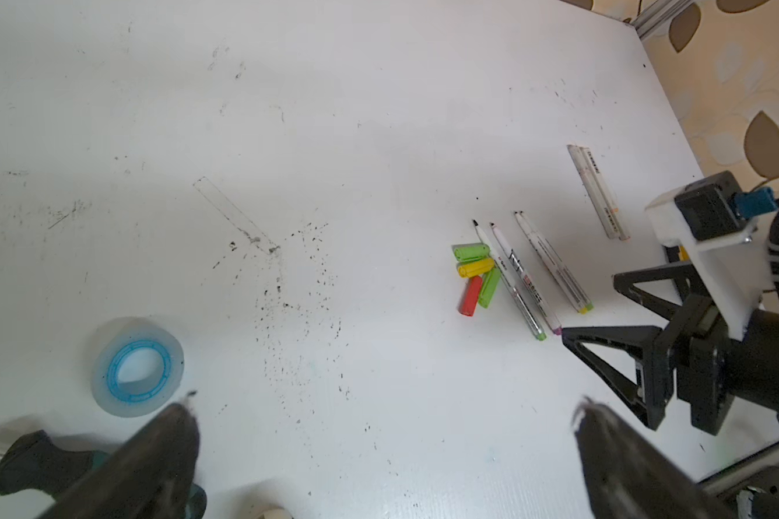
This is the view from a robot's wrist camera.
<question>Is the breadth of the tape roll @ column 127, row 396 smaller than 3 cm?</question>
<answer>No.</answer>
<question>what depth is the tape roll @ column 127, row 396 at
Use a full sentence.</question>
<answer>From the lens, the tape roll @ column 127, row 396 is about 24.7 cm away.</answer>
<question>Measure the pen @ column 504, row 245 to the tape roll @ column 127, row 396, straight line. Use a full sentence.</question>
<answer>The direct distance between the pen @ column 504, row 245 and the tape roll @ column 127, row 396 works out to 35.8 cm.</answer>
